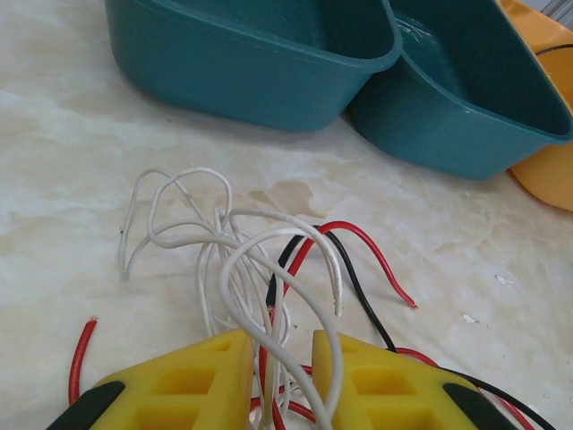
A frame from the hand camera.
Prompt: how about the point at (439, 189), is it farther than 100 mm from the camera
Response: yes

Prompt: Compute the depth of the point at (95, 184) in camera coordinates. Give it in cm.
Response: Approximately 16.0 cm.

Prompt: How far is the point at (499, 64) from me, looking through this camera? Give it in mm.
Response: Close to 315 mm.

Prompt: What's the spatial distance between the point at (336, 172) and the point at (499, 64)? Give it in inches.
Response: They're about 8.4 in apart.

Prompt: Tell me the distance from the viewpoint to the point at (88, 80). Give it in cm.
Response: I'd estimate 18.8 cm.

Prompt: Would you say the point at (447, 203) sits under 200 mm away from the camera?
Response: no

